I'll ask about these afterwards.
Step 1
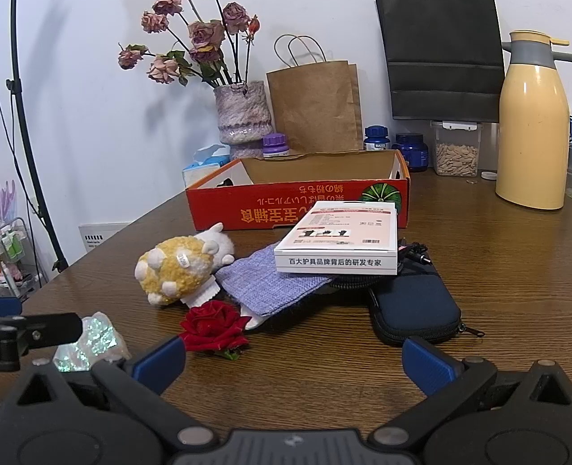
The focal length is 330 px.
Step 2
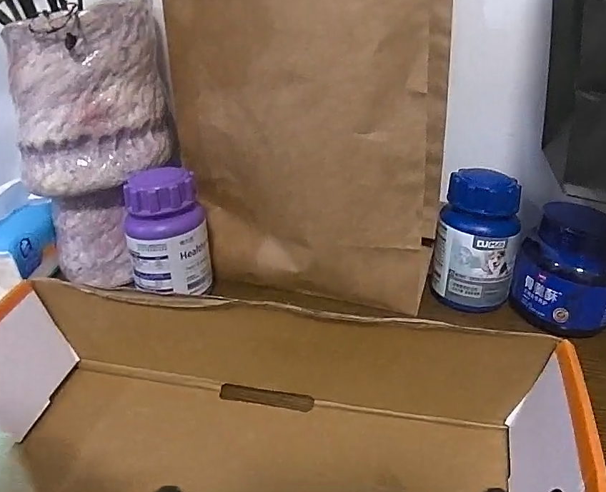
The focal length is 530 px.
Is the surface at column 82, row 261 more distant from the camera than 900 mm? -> No
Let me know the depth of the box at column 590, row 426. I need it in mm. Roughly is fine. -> ~186 mm
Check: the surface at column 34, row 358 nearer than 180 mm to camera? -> No
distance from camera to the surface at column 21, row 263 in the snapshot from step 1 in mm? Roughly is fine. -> ~1399 mm
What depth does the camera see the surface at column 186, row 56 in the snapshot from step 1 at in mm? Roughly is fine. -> ~755 mm
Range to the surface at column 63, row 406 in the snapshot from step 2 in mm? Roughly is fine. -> ~304 mm
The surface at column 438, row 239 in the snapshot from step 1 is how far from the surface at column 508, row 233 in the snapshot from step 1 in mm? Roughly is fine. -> ~112 mm
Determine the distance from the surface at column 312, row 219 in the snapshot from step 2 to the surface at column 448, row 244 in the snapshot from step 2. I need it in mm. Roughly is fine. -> ~100 mm
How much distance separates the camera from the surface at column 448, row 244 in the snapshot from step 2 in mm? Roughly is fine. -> ~380 mm
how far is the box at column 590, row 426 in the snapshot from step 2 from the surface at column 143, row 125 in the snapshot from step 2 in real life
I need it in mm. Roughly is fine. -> ~360 mm
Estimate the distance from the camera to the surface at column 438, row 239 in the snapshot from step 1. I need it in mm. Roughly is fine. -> ~392 mm
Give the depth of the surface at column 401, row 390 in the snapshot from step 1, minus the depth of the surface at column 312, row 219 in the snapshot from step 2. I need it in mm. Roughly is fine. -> -184 mm
